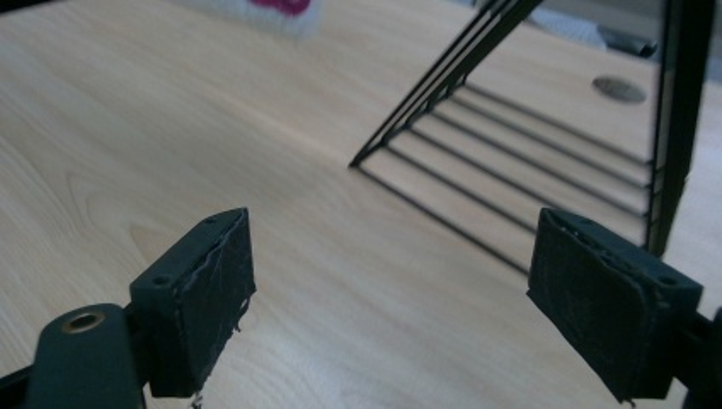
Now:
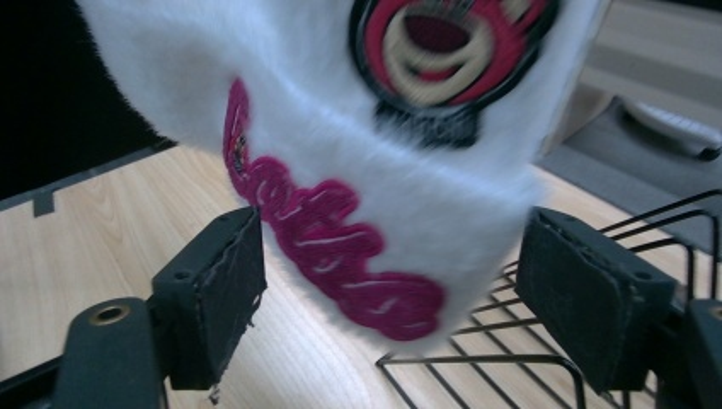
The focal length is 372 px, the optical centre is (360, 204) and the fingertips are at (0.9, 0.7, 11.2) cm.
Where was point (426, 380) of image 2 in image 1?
[402, 167]
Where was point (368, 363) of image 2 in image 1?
[340, 168]
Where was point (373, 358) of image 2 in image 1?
[344, 161]
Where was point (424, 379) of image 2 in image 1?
[399, 166]
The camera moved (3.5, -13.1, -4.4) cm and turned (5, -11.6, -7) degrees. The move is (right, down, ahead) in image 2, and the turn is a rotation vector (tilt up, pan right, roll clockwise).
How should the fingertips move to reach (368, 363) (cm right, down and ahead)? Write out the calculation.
Same point in image 1: (340, 168)
Lens distortion: small
Without the rotation = (340, 168) rotated by (-5, 11.6, 7) degrees = (418, 203)
Parallax in y = 203 − 363 = -160 px
Pixels from centre = 203 − 204 = -1 px
Depth = (focal length × move down − pixels from centre × move ahead) ÷ parallax = (372 × (-13.1) − (-1) × (-4.4)) ÷ (-160) = (-4873.2 − 4.4) ÷ (-160) = -4877.6 ÷ (-160) = 30.5 cm
Right of the camera = (x − centre x) × depth ÷ focal length = (368 − 360) × 30.5 ÷ 372 = 0.7 cm
Down from the camera = (y − centre y) × depth ÷ focal length = (363 − 204) × 30.5 ÷ 372 = 13.0 cm
From the fingertips = (right, down, depth) − fingertips = (0.7, 13.0, 30.5) − (0.9, 0.7, 11.2) = (-0.2, 12.3, 19.3) cm
Would closing now pinch that exact spot? no
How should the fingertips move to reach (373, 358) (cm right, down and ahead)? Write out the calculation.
Same point in image 1: (344, 161)
Lens distortion: small
Without the rotation = (344, 161) rotated by (-5, 11.6, 7) degrees = (423, 196)
Parallax in y = 196 − 358 = -162 px
Pixels from centre = 196 − 204 = -8 px
Depth = (focal length × move down − pixels from centre × move ahead) ÷ parallax = (372 × (-13.1) − (-8) × (-4.4)) ÷ (-162) = (-4873.2 − 35.2) ÷ (-162) = -4908.4 ÷ (-162) = 30.3 cm
Right of the camera ≈ 1.1 cm
Down from the camera ≈ 12.7 cm
From the fingertips = (right, down, depth) − fingertips = (1.1, 12.7, 30.3) − (0.9, 0.7, 11.2) = (0.2, 12.0, 19.1) cm
Would closing now pinch that exact spot? no
